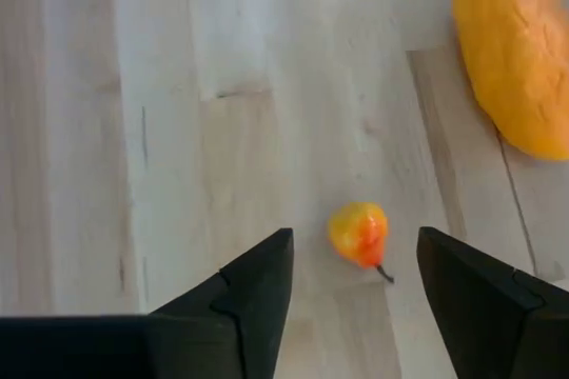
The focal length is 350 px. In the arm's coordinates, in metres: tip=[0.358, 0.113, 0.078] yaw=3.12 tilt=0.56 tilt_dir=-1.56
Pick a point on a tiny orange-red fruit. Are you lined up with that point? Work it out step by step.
Tiny orange-red fruit: pixel (358, 234)
Spot straight below the gripper: (355, 250)
Offset right in the image ~ 0.002 m
Offset up in the image ~ 0.008 m
Image right, in the arm's axes = (cos(yaw), sin(yaw)) = (cos(3.12), sin(3.12)) = (-1.000, 0.022)
Image up, in the arm's axes = (-sin(yaw), cos(yaw)) = (-0.022, -1.000)
Move = offset right * image right + offset up * image up = 0.002 * (-1.000, 0.022) + 0.008 * (-0.022, -1.000) = (-0.002, -0.008) m
Goal = tip + move = (0.358, 0.113) + (-0.002, -0.008) = (0.356, 0.105) m
Distance to move = sqrt((-0.002)**2 + (-0.008)**2) = 0.008 m
Lined up (within 0.02 m)? 0.008 < 0.02, so yes
